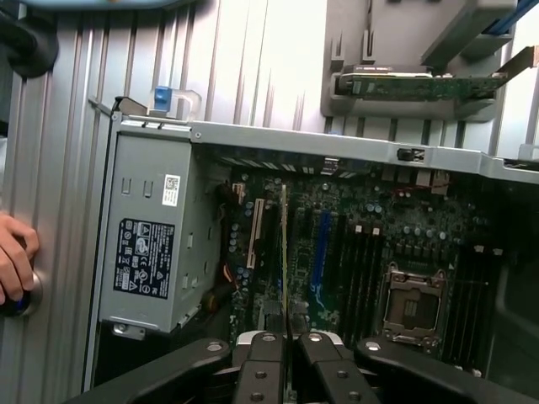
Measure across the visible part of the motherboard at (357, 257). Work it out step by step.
Real size ~ 31.8 cm
Endpoints: (228, 244), (496, 273)
Size in the image = sqrt((496 - 228)**2 + (273 - 244)**2) = 270 px
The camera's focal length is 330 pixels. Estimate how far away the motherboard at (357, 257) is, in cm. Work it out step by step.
Distance = focal length * real size / size in the image = 330 * 31.8 / 270 = 38.9 cm
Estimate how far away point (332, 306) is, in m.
0.407
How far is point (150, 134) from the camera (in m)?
0.274
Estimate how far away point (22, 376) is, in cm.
47.9
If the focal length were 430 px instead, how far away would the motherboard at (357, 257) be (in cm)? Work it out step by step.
Distance = focal length * real size / size in the image = 430 * 31.8 / 270 = 50.6 cm
